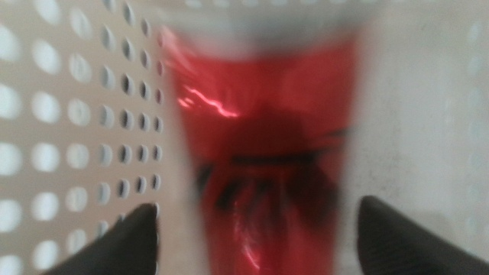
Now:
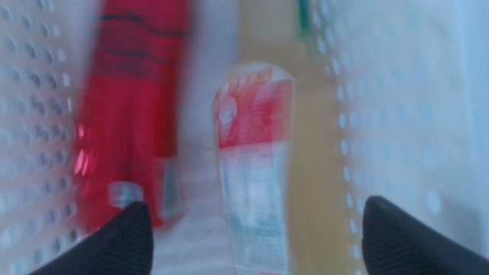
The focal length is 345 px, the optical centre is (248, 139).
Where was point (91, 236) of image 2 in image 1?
on the gripper
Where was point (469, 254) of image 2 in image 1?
on the gripper
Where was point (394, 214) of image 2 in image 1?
on the gripper
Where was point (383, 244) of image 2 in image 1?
on the gripper
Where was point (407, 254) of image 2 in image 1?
on the gripper
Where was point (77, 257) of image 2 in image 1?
on the gripper
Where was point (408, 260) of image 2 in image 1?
on the gripper
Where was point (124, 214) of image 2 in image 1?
on the gripper
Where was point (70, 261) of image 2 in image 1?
on the gripper
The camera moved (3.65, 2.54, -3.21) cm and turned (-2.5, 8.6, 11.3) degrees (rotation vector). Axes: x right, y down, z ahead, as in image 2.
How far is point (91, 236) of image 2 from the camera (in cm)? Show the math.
Same point in image 1: it moves with the camera, so can't triangulate
Estimated depth ≈ 9.3 cm
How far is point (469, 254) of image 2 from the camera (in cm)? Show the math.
Same point in image 1: it moves with the camera, so can't triangulate
Estimated depth ≈ 7.9 cm
